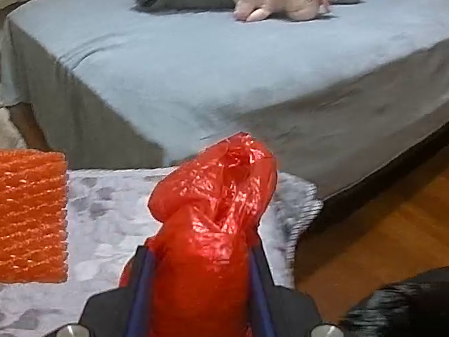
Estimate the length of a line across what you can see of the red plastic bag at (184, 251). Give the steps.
Physical span ≈ 3.2 cm
Endpoints: (146, 246), (250, 261)
Apparent span = √((250 - 146)² + (261 - 246)²) = 105 px
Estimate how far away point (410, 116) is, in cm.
103.6
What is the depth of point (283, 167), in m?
0.820
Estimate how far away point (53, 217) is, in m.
0.194
